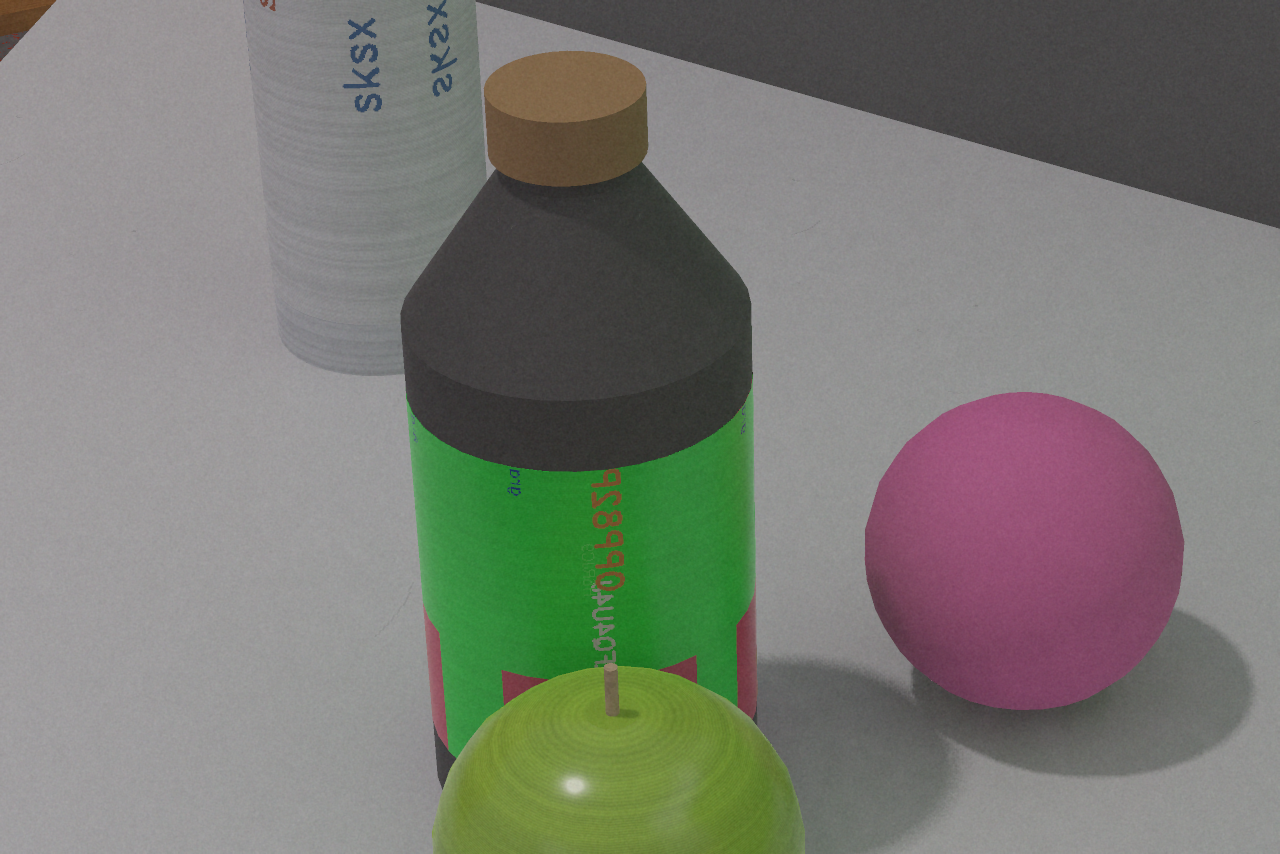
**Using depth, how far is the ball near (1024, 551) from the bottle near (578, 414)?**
10.6 cm

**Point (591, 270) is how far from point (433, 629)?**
9.2 cm

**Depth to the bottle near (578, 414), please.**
58.6 cm

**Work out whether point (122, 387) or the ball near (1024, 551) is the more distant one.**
point (122, 387)

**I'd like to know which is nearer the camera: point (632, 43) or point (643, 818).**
point (643, 818)

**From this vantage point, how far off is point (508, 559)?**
60.7 cm

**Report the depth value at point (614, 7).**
96.0 cm

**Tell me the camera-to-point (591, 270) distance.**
58.5 cm

